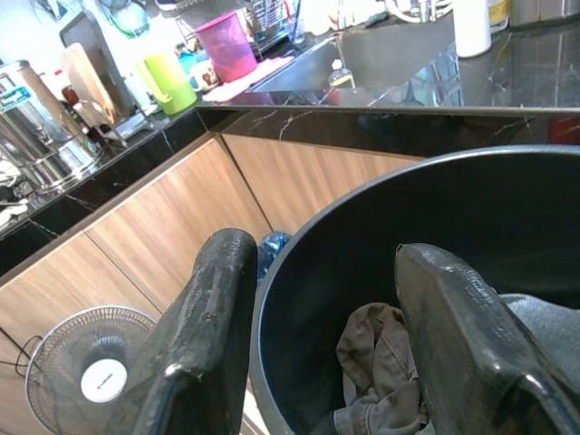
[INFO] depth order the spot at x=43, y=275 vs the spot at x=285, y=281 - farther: The spot at x=43, y=275.
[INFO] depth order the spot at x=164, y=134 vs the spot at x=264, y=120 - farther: The spot at x=164, y=134.
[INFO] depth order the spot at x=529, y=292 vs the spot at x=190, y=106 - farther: The spot at x=190, y=106.
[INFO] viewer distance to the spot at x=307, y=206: 1085mm.
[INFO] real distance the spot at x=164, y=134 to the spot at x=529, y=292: 1008mm.
